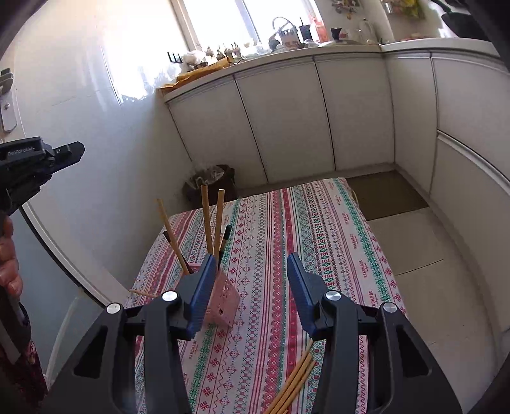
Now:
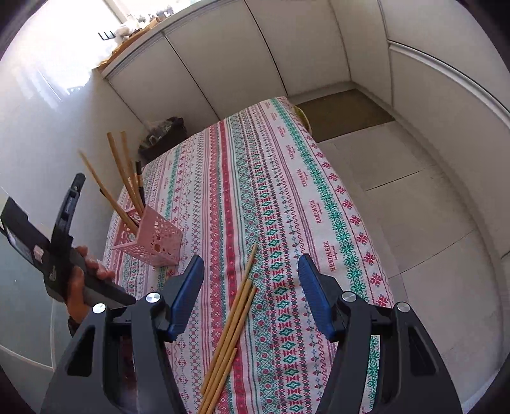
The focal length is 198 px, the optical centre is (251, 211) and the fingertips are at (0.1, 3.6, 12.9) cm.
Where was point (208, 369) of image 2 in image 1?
out of view
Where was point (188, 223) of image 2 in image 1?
[248, 289]
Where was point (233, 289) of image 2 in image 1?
[292, 360]
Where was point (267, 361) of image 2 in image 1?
out of view
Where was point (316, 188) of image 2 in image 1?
[374, 280]
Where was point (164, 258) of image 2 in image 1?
[216, 315]
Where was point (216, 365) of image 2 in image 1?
out of view
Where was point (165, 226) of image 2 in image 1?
[222, 285]
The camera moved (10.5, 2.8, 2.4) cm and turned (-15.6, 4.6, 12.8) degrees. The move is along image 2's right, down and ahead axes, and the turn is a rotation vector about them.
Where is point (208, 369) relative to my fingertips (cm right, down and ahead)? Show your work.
Same point in image 1: out of view, so can't triangulate
Depth by eye ≈ 19.3 cm
Right of the camera ≈ -5.6 cm
Down from the camera ≈ 20.9 cm
From the fingertips = (right, down, depth) - fingertips = (-5.6, 20.9, 19.3) - (0.1, 3.6, 12.9) = (-5.7, 17.3, 6.4) cm
Between the fingers? no
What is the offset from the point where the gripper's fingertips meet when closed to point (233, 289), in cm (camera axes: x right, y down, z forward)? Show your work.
Same point in image 1: (292, 360)
Lens distortion: too large to triangulate
Depth by eye ≈ 25.6 cm
Right of the camera ≈ -2.5 cm
Down from the camera ≈ 10.9 cm
From the fingertips = (right, down, depth) - fingertips = (-2.5, 10.9, 25.6) - (0.1, 3.6, 12.9) = (-2.6, 7.3, 12.7) cm
Between the fingers? no
